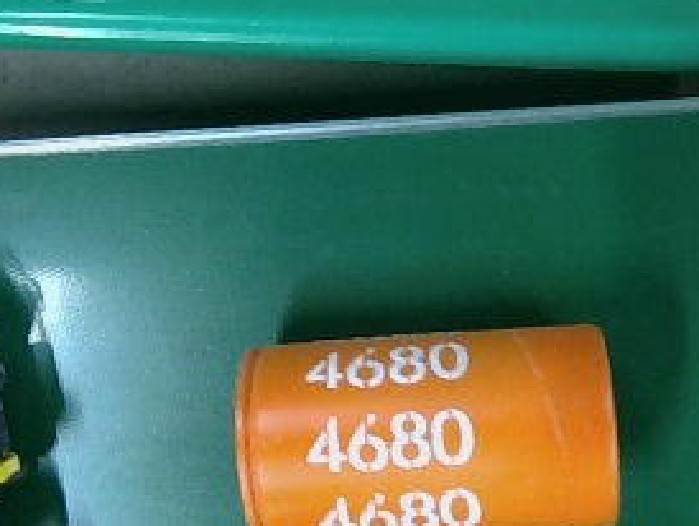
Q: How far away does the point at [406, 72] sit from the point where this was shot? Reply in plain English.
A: I'd estimate 13.1 in.
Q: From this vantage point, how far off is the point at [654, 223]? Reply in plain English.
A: Maybe 10.6 in.
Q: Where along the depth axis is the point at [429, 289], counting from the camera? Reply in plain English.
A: 10.9 in or so.
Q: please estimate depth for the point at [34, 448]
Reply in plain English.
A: 11.6 in or so.
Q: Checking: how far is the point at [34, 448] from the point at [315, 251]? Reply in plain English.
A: I'd say 3.4 in.
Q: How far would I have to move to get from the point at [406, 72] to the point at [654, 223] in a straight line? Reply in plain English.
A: Roughly 3.7 in in a straight line.
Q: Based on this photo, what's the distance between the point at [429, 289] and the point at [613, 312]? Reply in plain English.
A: Straight line: 1.7 in.
